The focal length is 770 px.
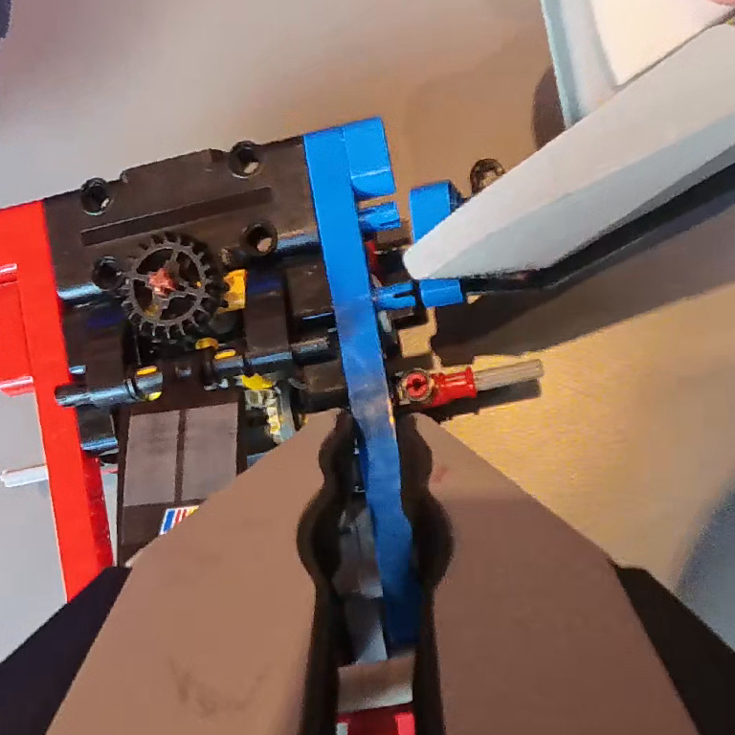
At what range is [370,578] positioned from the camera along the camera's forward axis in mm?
146

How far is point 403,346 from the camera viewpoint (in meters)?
0.192

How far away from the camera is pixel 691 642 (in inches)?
3.15

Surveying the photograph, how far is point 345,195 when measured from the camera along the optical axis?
15.8cm

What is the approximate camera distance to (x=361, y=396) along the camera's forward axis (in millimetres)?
153

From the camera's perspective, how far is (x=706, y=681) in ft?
0.245

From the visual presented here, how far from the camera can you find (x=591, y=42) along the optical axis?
0.451ft

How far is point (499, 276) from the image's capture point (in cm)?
15.7

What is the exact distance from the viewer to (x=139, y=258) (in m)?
0.155
